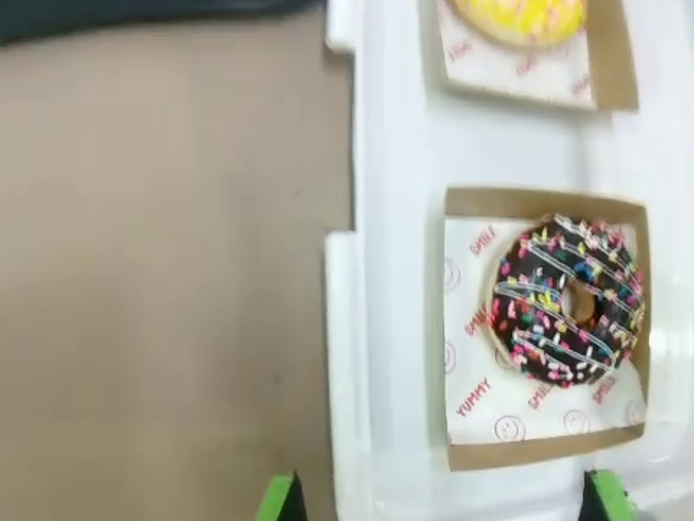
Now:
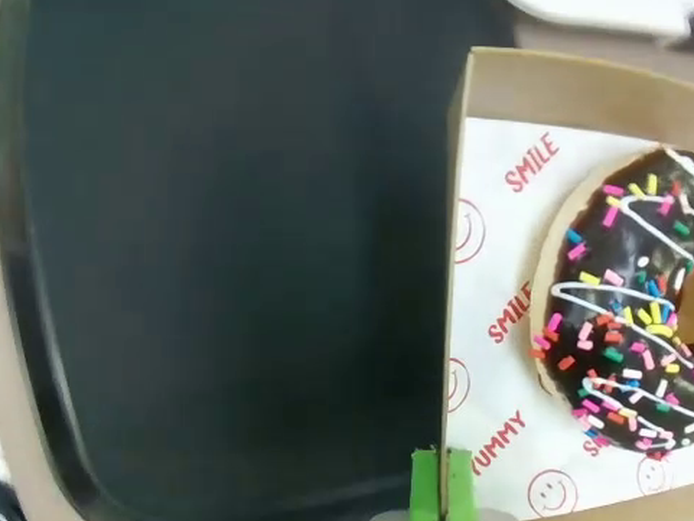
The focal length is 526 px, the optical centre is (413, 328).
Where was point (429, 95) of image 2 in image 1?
out of view
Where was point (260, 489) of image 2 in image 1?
[80, 6]
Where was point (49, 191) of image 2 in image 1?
out of view
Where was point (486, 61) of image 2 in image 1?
moved
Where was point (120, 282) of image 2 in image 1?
out of view
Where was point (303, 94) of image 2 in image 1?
out of view
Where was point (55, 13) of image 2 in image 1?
out of view
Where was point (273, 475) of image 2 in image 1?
out of view
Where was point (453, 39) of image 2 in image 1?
out of view
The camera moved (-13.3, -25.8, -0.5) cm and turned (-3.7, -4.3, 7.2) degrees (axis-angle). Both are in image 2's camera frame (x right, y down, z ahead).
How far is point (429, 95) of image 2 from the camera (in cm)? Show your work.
Match in image 1: out of view, so can't triangulate
Estimated depth ≈ 22.3 cm
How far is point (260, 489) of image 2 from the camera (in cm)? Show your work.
Match in image 1: (80, 6)
Lens distortion: too large to triangulate
Estimated depth ≈ 23.3 cm
